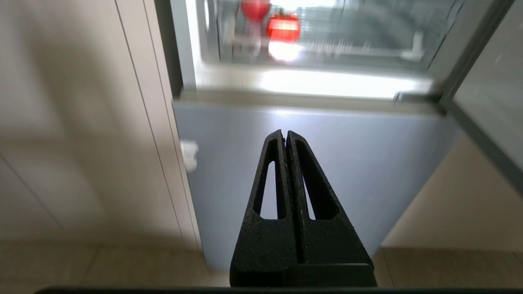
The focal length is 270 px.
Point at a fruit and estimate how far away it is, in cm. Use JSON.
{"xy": [283, 27], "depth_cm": 57.5}
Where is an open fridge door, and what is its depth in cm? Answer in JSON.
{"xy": [490, 101], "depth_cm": 43.4}
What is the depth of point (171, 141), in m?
0.699
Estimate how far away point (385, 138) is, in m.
0.575
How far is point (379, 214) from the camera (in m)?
0.760
